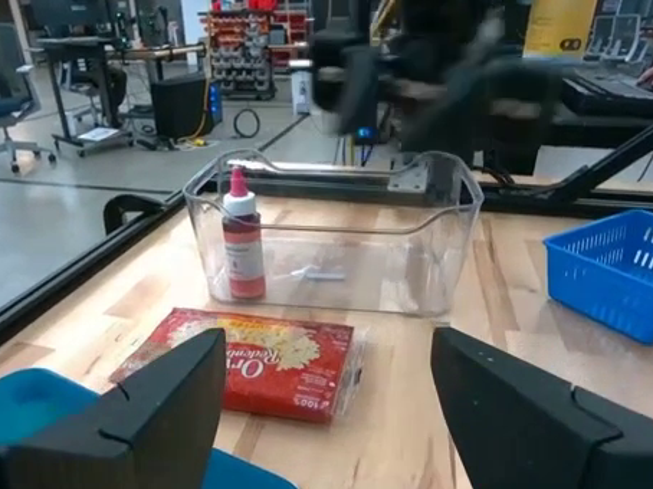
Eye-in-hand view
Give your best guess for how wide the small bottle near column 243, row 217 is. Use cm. 3.1cm
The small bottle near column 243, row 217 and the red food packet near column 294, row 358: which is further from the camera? The small bottle
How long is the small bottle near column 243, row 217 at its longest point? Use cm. 11.5cm
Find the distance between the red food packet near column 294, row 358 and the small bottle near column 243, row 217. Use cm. 13.0cm
